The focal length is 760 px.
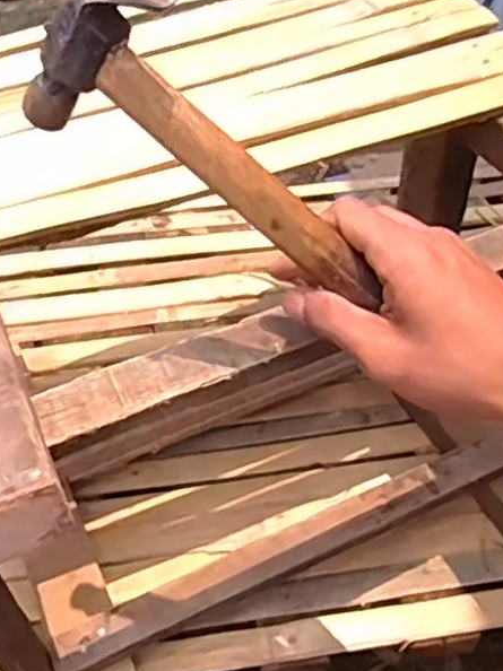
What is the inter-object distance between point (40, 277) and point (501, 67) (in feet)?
2.016

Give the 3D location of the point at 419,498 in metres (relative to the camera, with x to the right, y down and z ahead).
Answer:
(0.145, 0.139, 0.666)

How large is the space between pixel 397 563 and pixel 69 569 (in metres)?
0.290

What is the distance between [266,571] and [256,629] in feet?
0.222

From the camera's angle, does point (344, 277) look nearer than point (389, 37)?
Yes

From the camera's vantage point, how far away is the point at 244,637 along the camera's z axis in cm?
65.6

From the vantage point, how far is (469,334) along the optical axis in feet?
1.071

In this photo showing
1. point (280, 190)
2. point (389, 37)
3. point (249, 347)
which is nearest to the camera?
point (280, 190)

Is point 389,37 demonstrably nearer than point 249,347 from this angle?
No

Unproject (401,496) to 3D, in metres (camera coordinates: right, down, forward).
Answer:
(0.129, 0.137, 0.665)

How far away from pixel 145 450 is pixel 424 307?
452mm

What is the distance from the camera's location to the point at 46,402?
40.2 centimetres

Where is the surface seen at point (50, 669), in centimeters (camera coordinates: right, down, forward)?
(-14.9, 24.6, 57.6)

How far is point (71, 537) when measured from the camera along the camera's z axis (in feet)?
2.250

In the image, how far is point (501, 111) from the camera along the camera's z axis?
1.650ft

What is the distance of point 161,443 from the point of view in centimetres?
73.0

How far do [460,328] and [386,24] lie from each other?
339 millimetres

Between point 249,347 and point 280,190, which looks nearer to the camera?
point 280,190

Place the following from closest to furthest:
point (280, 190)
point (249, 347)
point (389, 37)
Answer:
point (280, 190) → point (249, 347) → point (389, 37)

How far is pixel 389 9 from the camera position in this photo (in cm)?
57.4

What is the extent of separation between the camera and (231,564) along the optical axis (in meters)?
0.641

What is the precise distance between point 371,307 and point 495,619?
418 mm

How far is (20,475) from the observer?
1.055 feet
